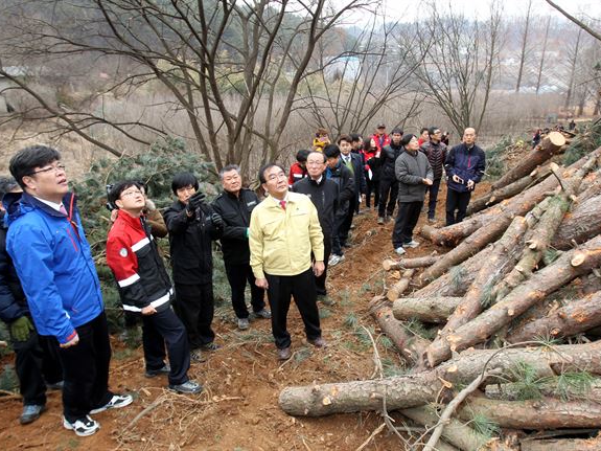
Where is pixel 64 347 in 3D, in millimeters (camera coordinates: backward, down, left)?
(-2651, 809, 1562)

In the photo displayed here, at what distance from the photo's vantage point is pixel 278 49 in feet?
34.5

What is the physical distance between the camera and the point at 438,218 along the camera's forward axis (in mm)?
7890

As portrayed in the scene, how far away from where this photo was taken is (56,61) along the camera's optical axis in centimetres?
804

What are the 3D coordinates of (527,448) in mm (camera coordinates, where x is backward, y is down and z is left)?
(-2504, 1421, -1448)

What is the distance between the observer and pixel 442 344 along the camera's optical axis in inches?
123

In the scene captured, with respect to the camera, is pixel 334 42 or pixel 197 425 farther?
pixel 334 42

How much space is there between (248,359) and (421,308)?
69.2 inches

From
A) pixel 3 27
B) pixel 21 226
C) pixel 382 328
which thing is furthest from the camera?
pixel 3 27

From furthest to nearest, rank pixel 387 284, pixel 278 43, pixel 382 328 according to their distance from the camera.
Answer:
pixel 278 43 → pixel 387 284 → pixel 382 328

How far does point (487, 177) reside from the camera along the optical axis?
404 inches

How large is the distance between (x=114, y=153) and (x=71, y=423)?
4.93m

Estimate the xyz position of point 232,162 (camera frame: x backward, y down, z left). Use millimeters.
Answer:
(-7241, -1142, 1235)

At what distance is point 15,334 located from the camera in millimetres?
3007

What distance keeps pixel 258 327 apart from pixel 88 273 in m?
2.11

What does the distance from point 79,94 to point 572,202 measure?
15.2m

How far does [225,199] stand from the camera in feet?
13.6

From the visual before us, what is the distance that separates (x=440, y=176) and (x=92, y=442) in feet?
22.8

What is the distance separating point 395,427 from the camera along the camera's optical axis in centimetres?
293

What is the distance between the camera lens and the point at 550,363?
2.64 meters

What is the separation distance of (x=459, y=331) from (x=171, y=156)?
5.29m

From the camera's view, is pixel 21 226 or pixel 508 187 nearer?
pixel 21 226

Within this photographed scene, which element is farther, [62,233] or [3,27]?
[3,27]
